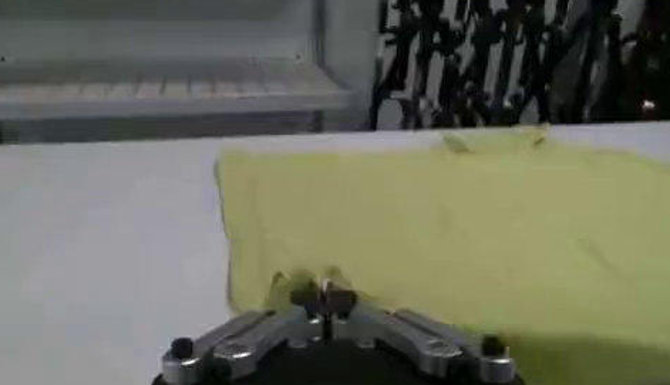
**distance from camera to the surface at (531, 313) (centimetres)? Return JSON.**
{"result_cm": 31.2}

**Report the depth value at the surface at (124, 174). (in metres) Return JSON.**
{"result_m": 0.458}

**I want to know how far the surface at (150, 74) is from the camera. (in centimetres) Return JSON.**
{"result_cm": 112.9}

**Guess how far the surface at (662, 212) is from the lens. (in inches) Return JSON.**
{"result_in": 18.4}

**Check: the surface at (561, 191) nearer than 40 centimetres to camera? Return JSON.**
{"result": false}

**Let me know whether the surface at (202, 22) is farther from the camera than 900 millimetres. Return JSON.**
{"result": true}

